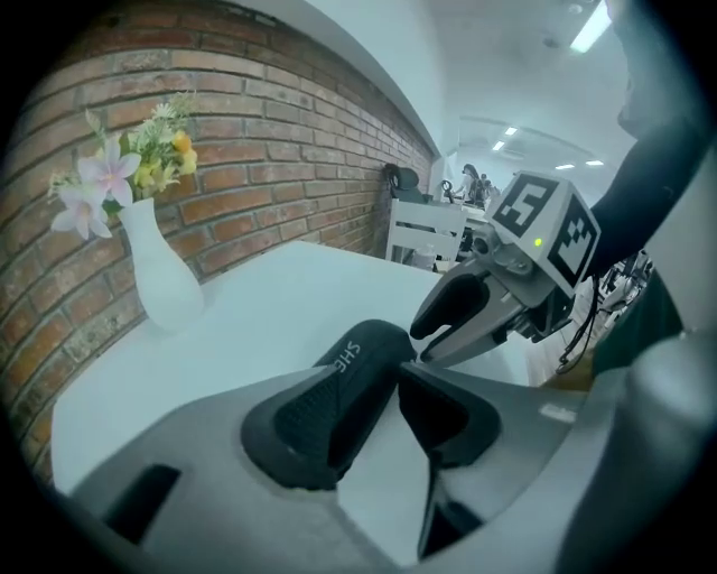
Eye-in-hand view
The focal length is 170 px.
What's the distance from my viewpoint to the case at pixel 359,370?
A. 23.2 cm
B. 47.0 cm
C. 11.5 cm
C
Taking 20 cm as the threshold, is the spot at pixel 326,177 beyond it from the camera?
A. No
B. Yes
B
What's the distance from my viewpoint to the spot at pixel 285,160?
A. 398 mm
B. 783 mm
A
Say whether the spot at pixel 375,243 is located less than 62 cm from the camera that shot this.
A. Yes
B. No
B
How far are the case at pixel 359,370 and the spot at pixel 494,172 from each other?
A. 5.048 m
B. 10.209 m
A
